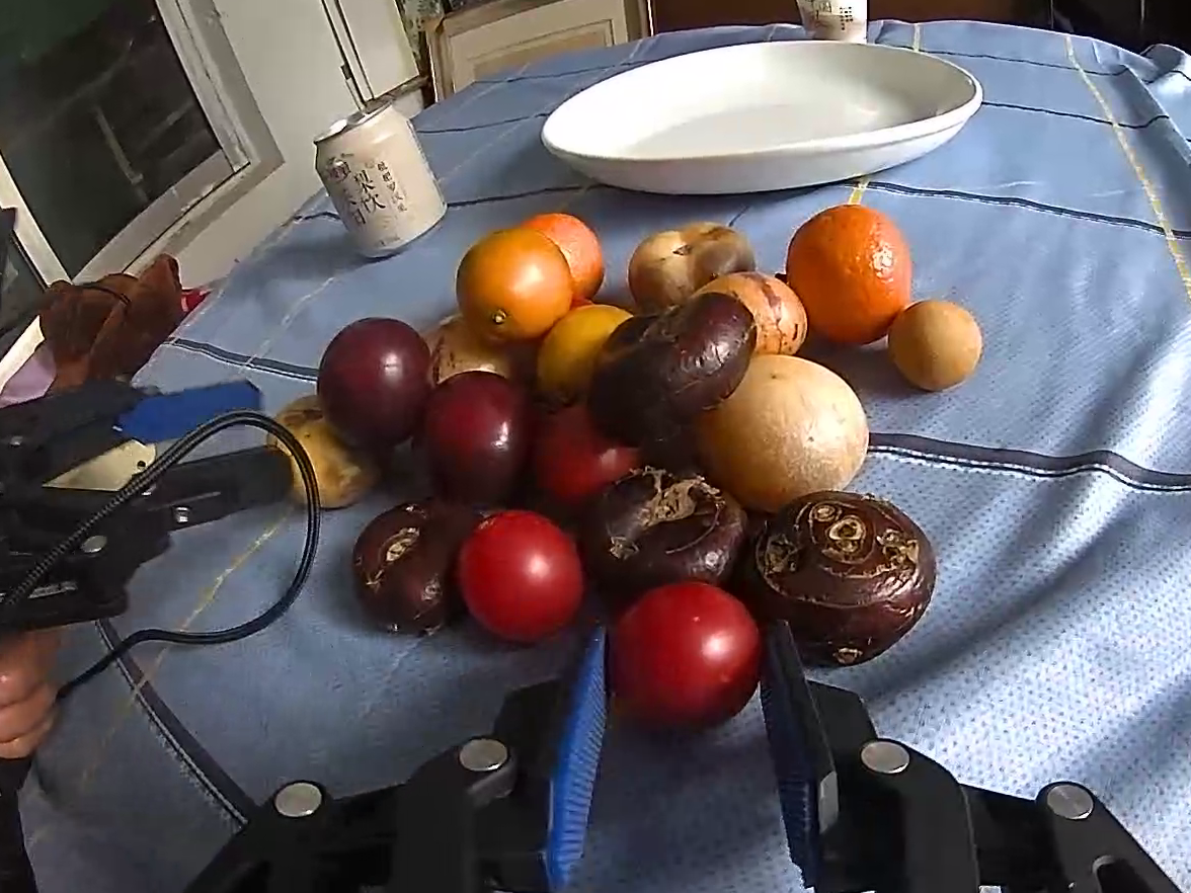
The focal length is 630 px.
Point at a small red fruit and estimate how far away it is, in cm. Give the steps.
Location: (517, 561)
Edge pixels: (501, 512), (538, 640)
Apparent size = √((538 - 501)² + (640 - 512)²) = 133 px
Actual size ≈ 3.0 cm
Distance from the camera = focal length · actual size / apparent size = 630 · 3.0 / 133 = 14.2 cm
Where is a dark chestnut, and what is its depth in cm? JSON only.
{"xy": [843, 566], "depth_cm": 13.1}
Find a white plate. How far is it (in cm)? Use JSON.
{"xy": [746, 117], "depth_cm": 35.0}
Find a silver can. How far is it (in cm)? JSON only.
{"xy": [376, 172], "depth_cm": 29.6}
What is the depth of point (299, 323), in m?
0.32
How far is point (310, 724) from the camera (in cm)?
13.6
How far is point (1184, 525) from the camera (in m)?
0.13
